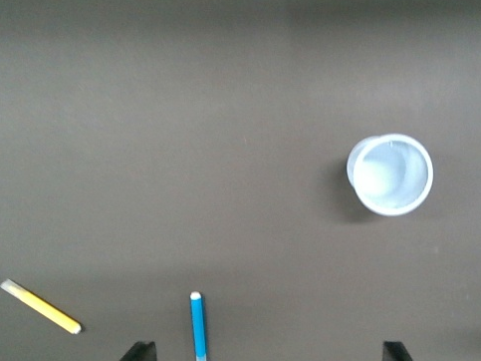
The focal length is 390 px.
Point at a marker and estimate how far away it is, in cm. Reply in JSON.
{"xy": [195, 298], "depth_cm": 56.4}
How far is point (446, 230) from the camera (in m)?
0.542
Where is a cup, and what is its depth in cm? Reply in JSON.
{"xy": [389, 168], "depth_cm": 52.5}
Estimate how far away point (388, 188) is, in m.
0.527
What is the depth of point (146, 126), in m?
0.536
